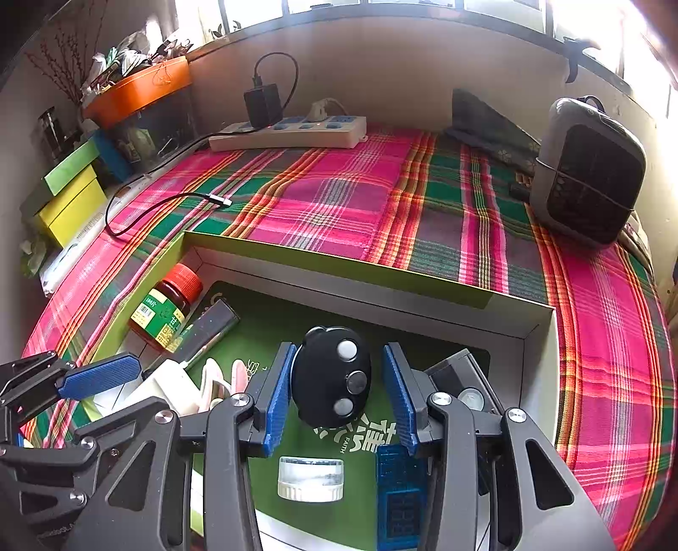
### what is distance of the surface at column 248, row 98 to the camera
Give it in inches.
11.8 in

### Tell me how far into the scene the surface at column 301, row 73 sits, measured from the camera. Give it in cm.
32.7 cm

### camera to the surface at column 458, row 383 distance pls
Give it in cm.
9.8 cm

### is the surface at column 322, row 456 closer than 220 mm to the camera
Yep

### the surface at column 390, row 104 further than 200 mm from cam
Yep

